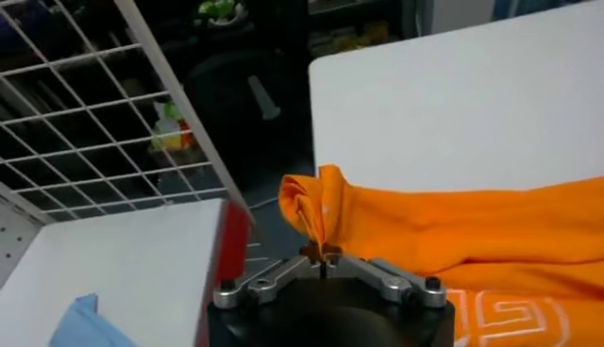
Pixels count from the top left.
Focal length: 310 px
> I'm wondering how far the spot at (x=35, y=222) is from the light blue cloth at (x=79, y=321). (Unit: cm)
22 cm
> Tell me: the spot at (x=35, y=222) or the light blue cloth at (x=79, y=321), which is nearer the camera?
the light blue cloth at (x=79, y=321)
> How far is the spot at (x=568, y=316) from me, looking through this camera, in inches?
10 in
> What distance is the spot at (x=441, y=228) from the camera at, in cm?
29 cm
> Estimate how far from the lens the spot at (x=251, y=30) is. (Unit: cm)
149 cm
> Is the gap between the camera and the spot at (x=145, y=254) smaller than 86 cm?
yes
